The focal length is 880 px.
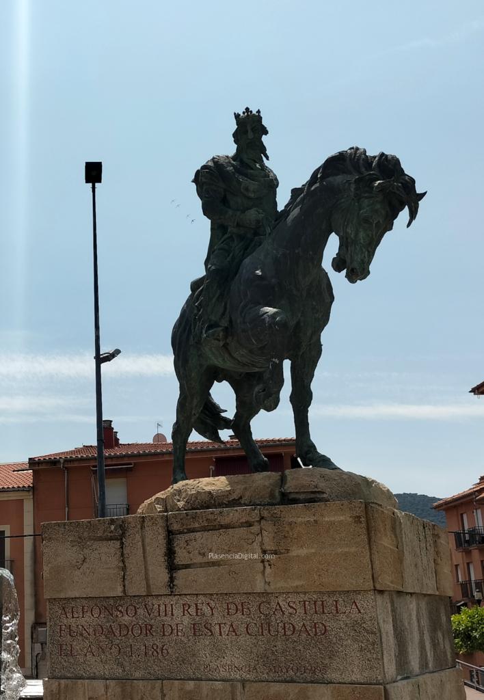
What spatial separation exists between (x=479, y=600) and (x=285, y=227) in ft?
133

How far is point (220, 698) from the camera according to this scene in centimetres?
586

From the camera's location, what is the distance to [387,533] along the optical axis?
19.6 ft

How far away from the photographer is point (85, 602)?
6.51m

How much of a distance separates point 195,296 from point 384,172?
200 cm

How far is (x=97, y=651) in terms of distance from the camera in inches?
251

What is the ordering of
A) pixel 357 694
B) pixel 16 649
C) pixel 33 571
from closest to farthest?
pixel 357 694
pixel 16 649
pixel 33 571

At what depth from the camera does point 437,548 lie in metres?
7.23

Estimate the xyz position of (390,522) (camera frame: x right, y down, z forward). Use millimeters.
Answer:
(1015, 1184, 6070)

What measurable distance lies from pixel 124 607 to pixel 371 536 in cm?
190

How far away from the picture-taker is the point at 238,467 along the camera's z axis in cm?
3506

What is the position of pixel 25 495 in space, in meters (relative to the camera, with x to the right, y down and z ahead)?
(-9.17, 6.18, 37.50)

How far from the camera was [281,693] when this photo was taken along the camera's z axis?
18.7 ft

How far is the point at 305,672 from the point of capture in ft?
18.8

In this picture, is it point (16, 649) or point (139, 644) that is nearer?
point (139, 644)

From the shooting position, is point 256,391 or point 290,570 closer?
point 290,570

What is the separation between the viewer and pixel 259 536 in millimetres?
6012

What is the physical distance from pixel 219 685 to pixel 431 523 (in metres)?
2.23

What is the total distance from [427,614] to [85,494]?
1230 inches

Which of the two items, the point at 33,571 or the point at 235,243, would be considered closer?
the point at 235,243

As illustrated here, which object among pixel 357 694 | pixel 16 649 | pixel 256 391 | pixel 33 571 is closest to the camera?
pixel 357 694

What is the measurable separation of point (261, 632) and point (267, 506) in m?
0.83

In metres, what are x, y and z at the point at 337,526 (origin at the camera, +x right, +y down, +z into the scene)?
(0.63, 1.16, 5.84)
